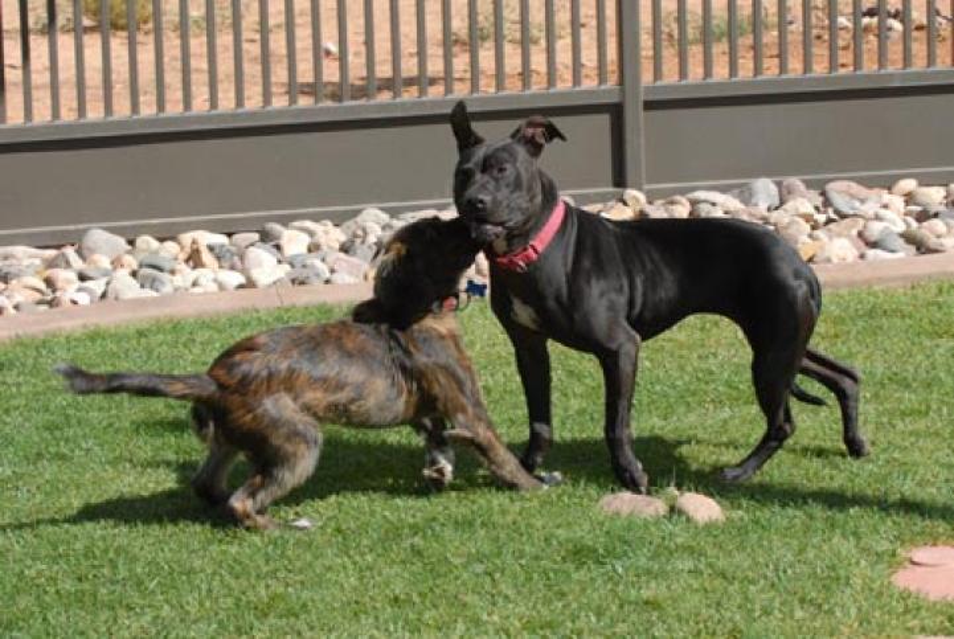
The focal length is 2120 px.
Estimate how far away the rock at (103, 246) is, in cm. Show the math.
Opposite edges: (77, 245), (129, 245)
Real size: about 31.9 cm
Size in pixels = 129 - 77 = 52 px
Depth = focal length * real size / size in pixels = 2120 * 31.9 / 52 = 1300.5 cm
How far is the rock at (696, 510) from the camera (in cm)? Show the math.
Opposite edges: (675, 498), (724, 519)
Real size: about 20.0 cm
Size in pixels = sqrt((724 - 675)^2 + (519 - 498)^2) = 53 px
Depth = focal length * real size / size in pixels = 2120 * 20.0 / 53 = 800.0 cm
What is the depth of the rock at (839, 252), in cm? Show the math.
Opposite edges: (816, 253), (860, 253)
Real size: about 25.4 cm
Size in pixels = 860 - 816 = 44 px
Depth = focal length * real size / size in pixels = 2120 * 25.4 / 44 = 1223.8 cm
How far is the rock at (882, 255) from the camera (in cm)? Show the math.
Opposite edges: (862, 255), (906, 255)
Real size: about 25.9 cm
Size in pixels = 906 - 862 = 44 px
Depth = focal length * real size / size in pixels = 2120 * 25.9 / 44 = 1247.9 cm
